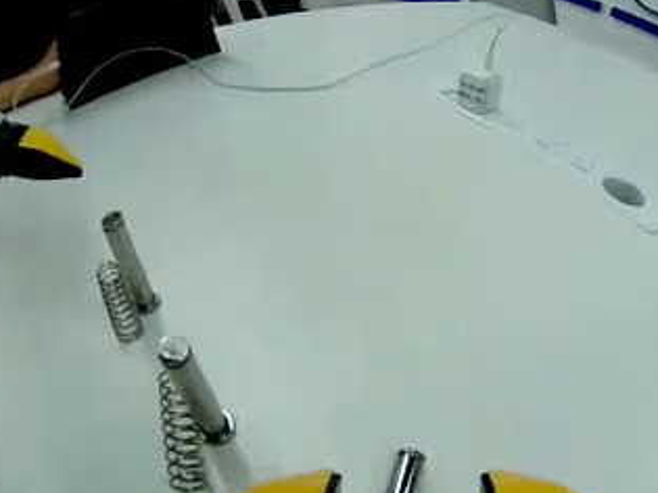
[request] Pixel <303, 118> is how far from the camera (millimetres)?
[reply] around 386 mm
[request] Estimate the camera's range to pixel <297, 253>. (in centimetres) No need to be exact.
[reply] around 25 cm
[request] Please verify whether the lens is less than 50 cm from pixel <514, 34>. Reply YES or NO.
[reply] NO
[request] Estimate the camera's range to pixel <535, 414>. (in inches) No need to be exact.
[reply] around 7 in
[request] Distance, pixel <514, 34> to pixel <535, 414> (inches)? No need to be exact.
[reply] around 30 in
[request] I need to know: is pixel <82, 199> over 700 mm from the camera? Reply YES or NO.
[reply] NO
